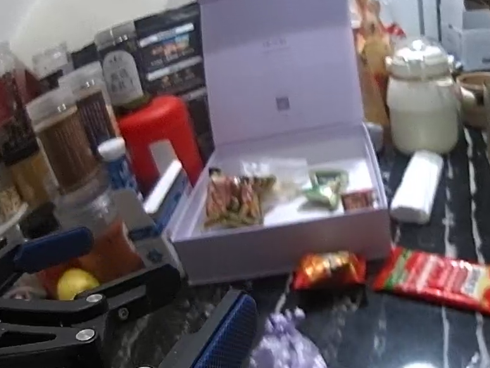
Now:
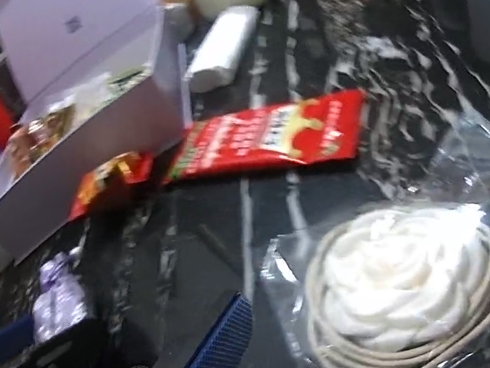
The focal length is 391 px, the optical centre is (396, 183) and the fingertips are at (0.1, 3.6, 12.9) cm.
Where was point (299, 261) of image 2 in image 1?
out of view
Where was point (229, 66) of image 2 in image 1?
[428, 212]
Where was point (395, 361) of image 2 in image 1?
out of view
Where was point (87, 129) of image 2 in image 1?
[320, 223]
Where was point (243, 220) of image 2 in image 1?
[444, 336]
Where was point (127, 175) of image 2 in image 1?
[354, 273]
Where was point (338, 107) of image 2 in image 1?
out of view
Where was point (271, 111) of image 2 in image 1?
[467, 266]
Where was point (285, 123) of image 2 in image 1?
[478, 279]
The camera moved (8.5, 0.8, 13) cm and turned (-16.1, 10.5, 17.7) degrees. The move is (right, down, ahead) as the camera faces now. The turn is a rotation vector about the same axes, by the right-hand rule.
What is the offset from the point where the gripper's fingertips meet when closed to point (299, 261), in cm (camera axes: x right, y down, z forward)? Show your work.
Same point in image 1: out of view, so can't triangulate
Estimated depth ~ 17.1 cm
Right of the camera ~ -4.4 cm
Down from the camera ~ 3.5 cm
Offset = (right, down, depth) - fingertips = (-4.4, 3.5, 17.1) - (0.1, 3.6, 12.9) = (-4.5, -0.1, 4.2) cm
Between the fingers? no
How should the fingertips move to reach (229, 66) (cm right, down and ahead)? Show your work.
Same point in image 1: (428, 212)
Lens distortion: too large to triangulate
Estimated depth ~ 28.9 cm
Right of the camera ~ -13.6 cm
Down from the camera ~ -9.6 cm
Offset = (right, down, depth) - fingertips = (-13.6, -9.6, 28.9) - (0.1, 3.6, 12.9) = (-13.7, -13.2, 16.0) cm
Between the fingers? no
